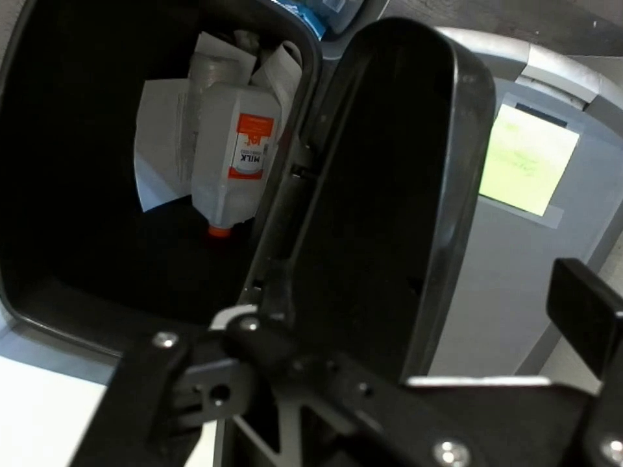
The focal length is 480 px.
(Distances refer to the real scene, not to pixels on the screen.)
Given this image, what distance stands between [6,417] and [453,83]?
1.700 feet

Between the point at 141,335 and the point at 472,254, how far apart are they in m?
0.38

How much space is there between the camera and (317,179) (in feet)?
1.52

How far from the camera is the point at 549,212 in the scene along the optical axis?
16.81 inches

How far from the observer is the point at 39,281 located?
21.52 inches

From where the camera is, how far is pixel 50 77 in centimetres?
48.9

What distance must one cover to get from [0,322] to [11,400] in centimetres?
11.5

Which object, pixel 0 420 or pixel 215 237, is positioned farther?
pixel 215 237

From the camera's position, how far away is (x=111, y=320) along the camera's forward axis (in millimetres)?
563

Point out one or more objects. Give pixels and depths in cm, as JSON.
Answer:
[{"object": "milk jug", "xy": [237, 163], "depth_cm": 75.1}]

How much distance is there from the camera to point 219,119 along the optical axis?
29.36 inches

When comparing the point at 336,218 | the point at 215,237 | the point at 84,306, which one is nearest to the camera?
the point at 336,218

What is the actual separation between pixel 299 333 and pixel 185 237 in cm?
43.3

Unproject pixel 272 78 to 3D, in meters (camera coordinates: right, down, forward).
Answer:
(-0.061, -0.245, 0.753)

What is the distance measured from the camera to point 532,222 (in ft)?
1.41

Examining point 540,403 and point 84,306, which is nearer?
point 540,403

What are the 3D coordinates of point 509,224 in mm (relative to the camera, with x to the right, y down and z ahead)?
(182, -8, 430)

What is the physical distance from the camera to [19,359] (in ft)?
1.79
